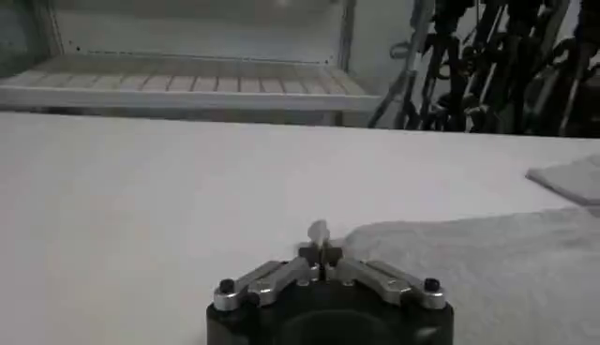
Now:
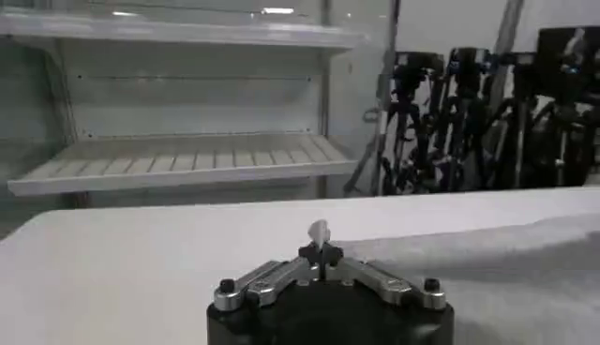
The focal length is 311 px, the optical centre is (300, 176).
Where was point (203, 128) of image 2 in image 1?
[207, 51]
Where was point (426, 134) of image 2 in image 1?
[466, 72]
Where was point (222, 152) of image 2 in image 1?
[226, 77]
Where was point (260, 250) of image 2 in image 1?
[254, 177]
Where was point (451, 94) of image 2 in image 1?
[500, 28]
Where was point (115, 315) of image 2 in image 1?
[41, 241]
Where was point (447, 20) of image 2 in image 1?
out of view
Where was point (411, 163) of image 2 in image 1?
[440, 108]
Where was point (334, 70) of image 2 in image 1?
out of view
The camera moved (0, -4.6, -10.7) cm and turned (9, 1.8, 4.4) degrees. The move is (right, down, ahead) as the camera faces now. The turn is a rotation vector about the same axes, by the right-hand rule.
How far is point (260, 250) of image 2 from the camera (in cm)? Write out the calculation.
Same point in image 1: (254, 177)
Lens distortion: small
With the camera's turn undone = (254, 177) rotated by (-9, -1.8, -4.4) degrees = (245, 230)
Shift in y = 230 - 250 = -20 px
Pixels from centre = 230 - 176 = 54 px
Depth = (focal length · move down - pixels from centre · move ahead) / shift = (311 · (-4.6) - 54 · (-10.7)) / (-20) = (-1430.6 - (-577.8)) / (-20) = -852.8 / (-20) = 42.6 cm
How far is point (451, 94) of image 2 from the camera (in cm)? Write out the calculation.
Same point in image 1: (500, 28)
Lens distortion: small
With the camera's turn undone = (500, 28) rotated by (-9, -1.8, -4.4) degrees = (466, 73)
Shift in y = 73 - 94 = -21 px
Pixels from centre = 73 - 176 = -103 px
Depth = (focal length · move down - pixels from centre · move ahead) / shift = (311 · (-4.6) - (-103) · (-10.7)) / (-21) = (-1430.6 - 1102.1) / (-21) = -2532.7 / (-21) = 120.6 cm
